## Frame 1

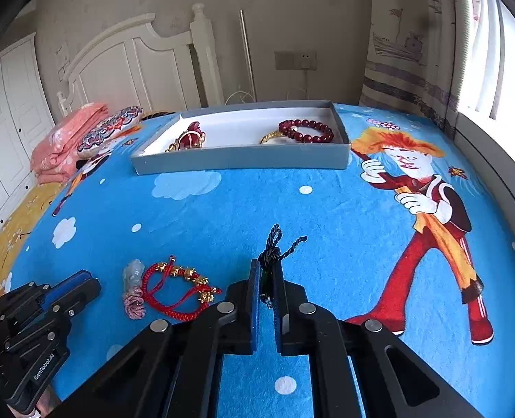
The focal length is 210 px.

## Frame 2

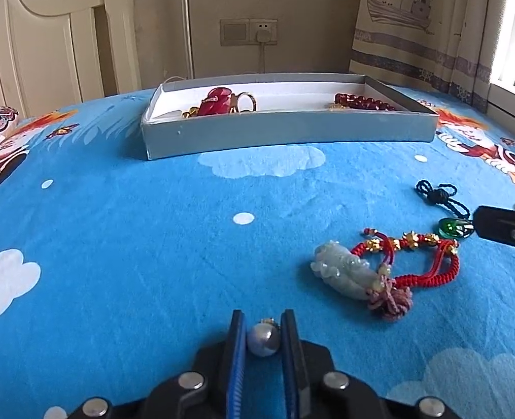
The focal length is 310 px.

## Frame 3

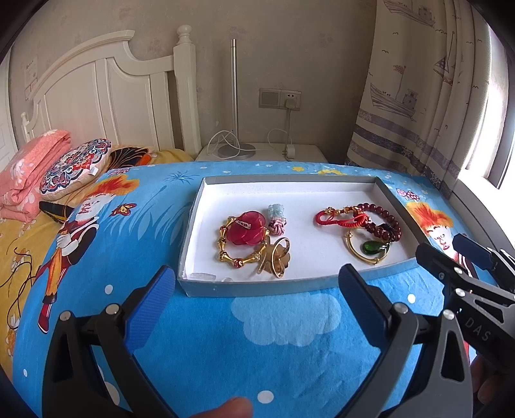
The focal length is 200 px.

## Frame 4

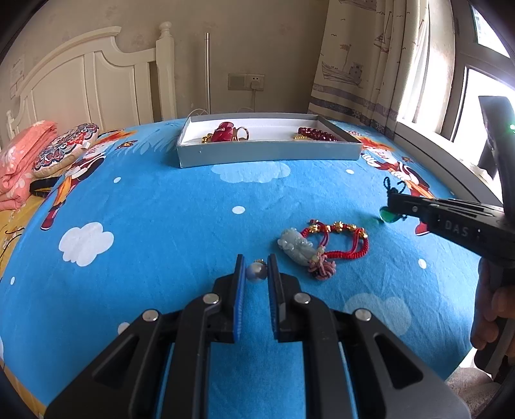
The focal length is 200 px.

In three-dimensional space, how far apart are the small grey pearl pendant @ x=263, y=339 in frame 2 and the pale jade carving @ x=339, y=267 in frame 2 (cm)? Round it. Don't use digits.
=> Five centimetres
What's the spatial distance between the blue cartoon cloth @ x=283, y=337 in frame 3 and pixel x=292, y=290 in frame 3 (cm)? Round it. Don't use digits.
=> Five centimetres
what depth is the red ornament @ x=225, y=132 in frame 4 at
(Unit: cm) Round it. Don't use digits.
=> Thirty centimetres
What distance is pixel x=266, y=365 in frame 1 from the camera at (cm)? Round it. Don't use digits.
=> Ten centimetres
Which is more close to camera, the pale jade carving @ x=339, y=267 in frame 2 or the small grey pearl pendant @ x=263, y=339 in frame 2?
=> The small grey pearl pendant
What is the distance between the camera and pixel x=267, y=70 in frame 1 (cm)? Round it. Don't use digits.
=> Seventy-eight centimetres
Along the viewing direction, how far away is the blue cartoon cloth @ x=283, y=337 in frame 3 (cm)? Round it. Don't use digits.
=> Fourteen centimetres
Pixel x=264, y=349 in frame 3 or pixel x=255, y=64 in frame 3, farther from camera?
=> Pixel x=255, y=64 in frame 3
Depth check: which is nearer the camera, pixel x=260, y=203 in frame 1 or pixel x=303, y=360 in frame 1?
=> Pixel x=303, y=360 in frame 1
